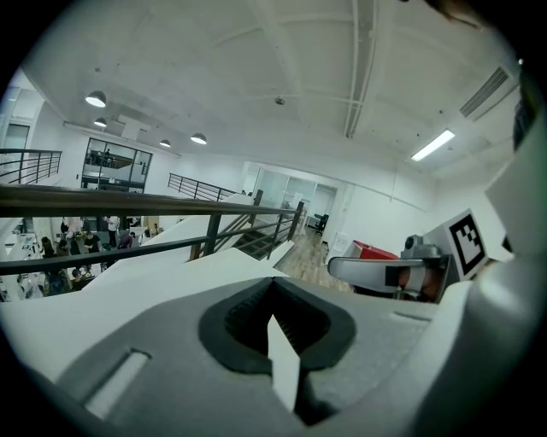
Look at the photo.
<question>Pixel [358, 117] — depth?</question>
<answer>2.0 metres</answer>
<question>How far apart are pixel [286, 174] and pixel [249, 107] in real space, point to point?</question>
<answer>2.8 metres</answer>
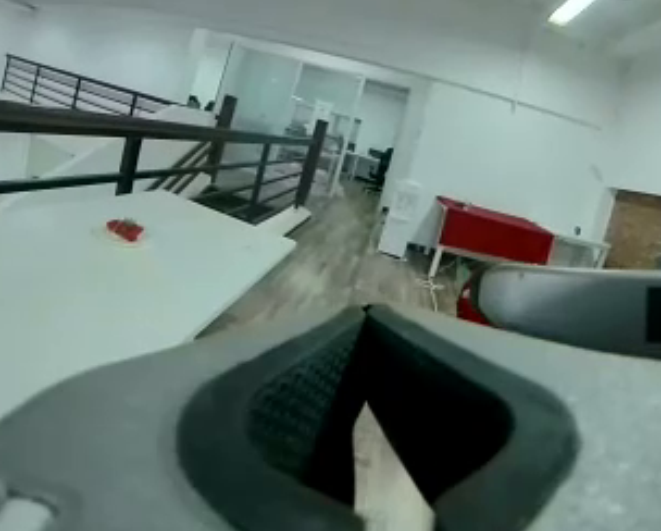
<question>Pixel [644, 223] — depth?</question>
<answer>2.7 metres</answer>
<question>How far apart are pixel [364, 59] and pixel [161, 305] in real space, point to point?</question>
<answer>3.6 metres</answer>
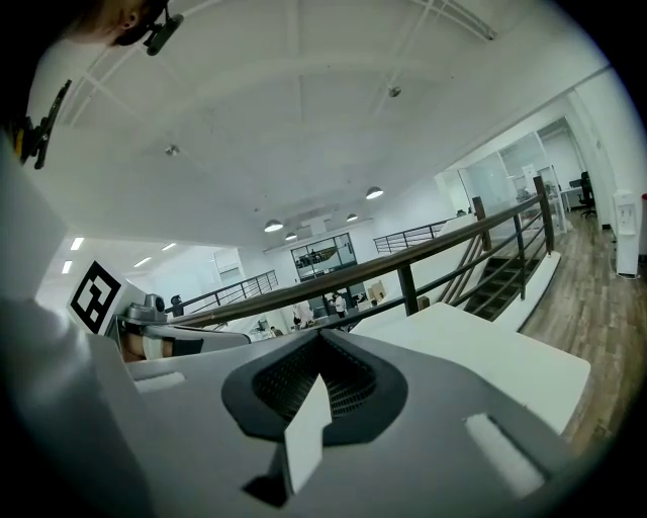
<question>Pixel [224, 197] — depth?</question>
<answer>3.6 metres</answer>
<question>How far apart are pixel [338, 244] and pixel [189, 181] in real space, point to point?</question>
<answer>5.8 metres</answer>
